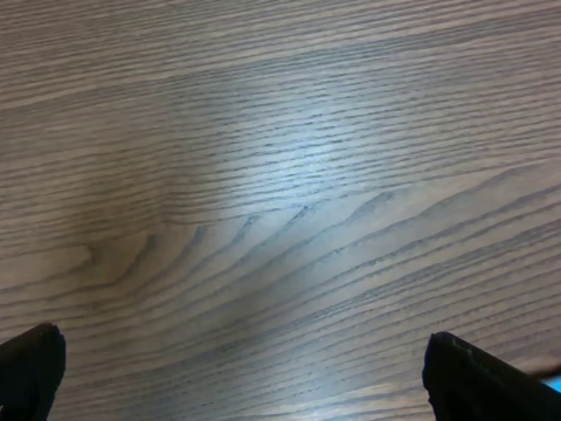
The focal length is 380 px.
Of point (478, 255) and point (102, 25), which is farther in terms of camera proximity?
point (478, 255)

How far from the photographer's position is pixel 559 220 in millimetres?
254

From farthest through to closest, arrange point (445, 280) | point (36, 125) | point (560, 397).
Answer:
point (445, 280)
point (36, 125)
point (560, 397)

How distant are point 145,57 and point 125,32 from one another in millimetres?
19

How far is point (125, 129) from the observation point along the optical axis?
0.709 feet

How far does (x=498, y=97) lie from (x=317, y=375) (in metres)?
0.205

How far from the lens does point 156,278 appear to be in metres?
0.221

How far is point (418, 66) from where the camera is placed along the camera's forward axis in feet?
0.782

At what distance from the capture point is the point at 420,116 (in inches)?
9.43

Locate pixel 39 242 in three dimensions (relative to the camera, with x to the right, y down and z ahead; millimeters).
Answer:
(-143, 19, 211)

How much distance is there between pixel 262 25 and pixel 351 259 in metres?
0.150

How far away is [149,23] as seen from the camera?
216mm

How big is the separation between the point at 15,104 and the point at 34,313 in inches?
4.88

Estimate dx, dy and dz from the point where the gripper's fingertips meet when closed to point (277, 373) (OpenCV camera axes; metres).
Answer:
(0.007, 0.066, 0.139)

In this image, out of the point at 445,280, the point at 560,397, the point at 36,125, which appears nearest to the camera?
the point at 560,397

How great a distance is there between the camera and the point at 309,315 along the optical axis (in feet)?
0.770

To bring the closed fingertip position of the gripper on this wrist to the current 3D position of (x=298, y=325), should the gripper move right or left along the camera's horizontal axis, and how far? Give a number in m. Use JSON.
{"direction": "right", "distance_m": 0.020}

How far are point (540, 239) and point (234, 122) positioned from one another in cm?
20.5

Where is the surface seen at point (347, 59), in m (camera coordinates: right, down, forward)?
(0.040, -0.091, 0.232)

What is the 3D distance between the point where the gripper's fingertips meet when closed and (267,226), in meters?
0.137

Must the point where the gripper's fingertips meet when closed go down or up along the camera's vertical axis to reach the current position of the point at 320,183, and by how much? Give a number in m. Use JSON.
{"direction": "up", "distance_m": 0.050}

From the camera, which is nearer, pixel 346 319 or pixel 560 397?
pixel 560 397

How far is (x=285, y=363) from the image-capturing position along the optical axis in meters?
0.234

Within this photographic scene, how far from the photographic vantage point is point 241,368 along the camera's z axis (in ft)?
0.756

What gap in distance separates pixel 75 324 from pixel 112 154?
10.4 cm

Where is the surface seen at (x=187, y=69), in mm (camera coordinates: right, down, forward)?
(-55, -83, 220)
